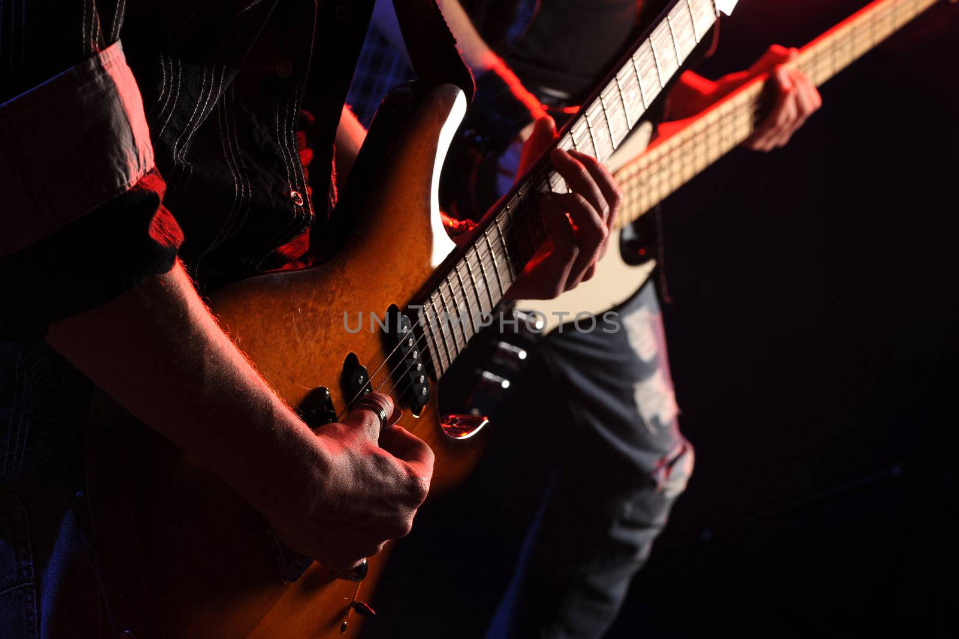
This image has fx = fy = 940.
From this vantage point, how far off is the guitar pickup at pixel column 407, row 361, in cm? 67.4 cm
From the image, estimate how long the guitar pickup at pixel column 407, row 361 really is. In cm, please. 8.0 cm
